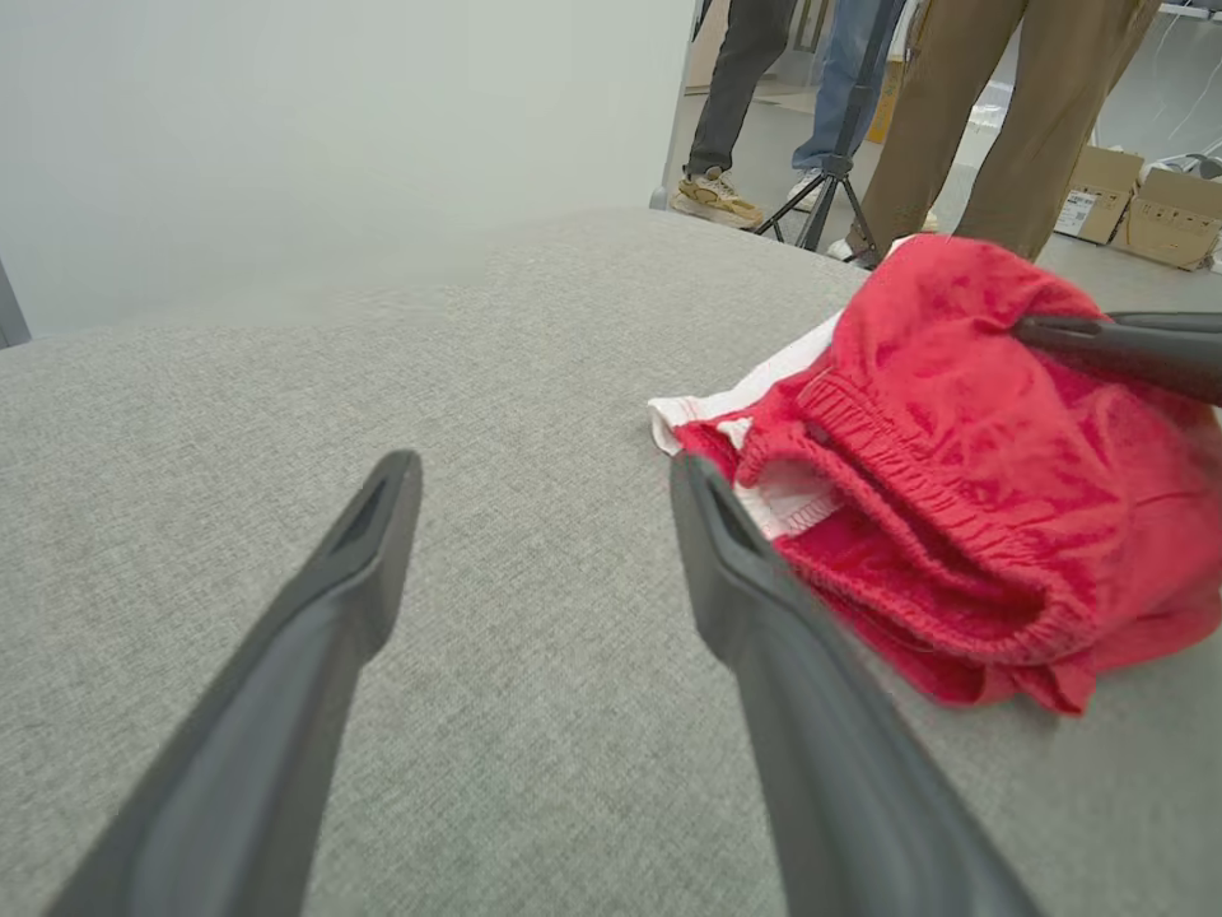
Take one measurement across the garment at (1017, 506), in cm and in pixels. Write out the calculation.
Real size ≈ 14.6 cm
Opposite edges: (831, 325), (1169, 654)
Size in pixels = sqrt((1169 - 831)^2 + (654 - 325)^2) = 472 px
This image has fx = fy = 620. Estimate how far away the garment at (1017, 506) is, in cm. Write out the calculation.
Distance from the camera = focal length * real size / size in pixels = 620 * 14.6 / 472 = 19.2 cm
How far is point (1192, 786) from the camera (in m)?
0.17
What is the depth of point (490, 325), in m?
0.31
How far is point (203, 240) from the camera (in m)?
0.59
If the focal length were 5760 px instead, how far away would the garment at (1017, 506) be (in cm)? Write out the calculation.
Distance from the camera = focal length * real size / size in pixels = 5760 * 14.6 / 472 = 178.2 cm
